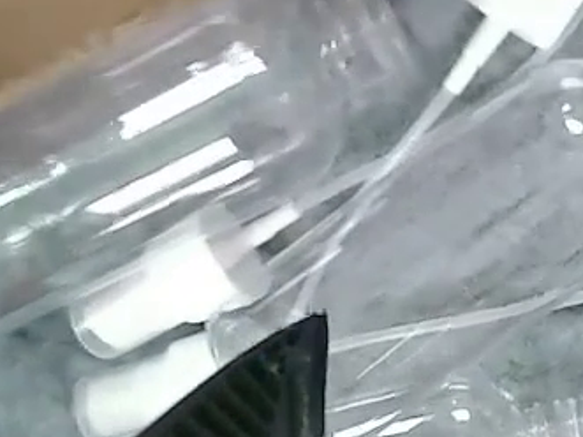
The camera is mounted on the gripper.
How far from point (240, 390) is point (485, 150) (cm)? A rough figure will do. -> 9 centimeters
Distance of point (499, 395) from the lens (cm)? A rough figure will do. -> 21 centimeters
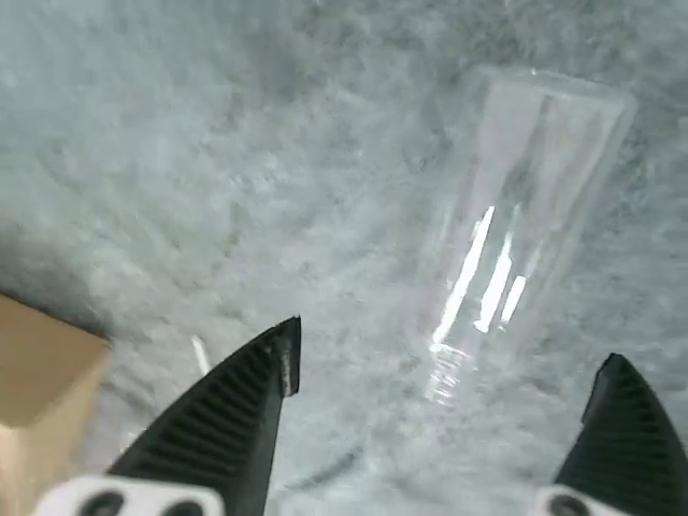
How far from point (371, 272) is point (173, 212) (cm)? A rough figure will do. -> 8 centimeters
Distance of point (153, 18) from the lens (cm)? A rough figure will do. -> 16 centimeters
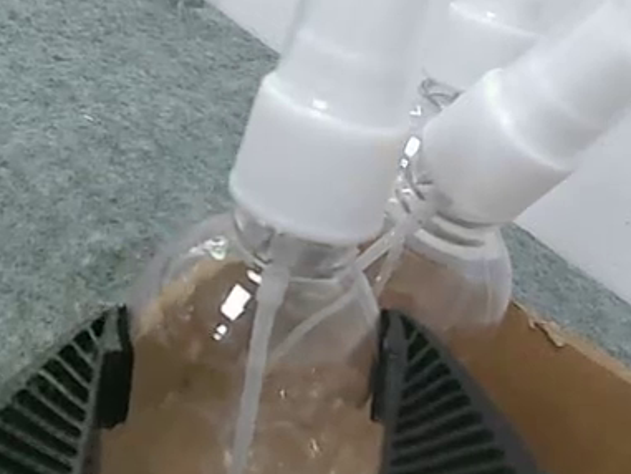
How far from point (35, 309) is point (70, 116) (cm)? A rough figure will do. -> 10 centimeters
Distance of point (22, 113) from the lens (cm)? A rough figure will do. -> 27 centimeters
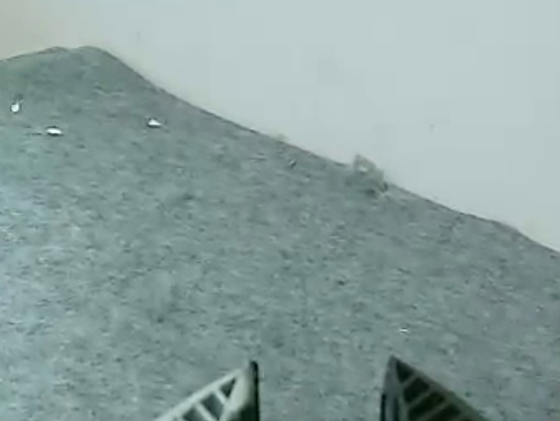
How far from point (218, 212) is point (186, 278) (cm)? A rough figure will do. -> 6 centimeters
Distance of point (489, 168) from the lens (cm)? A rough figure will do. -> 46 centimeters
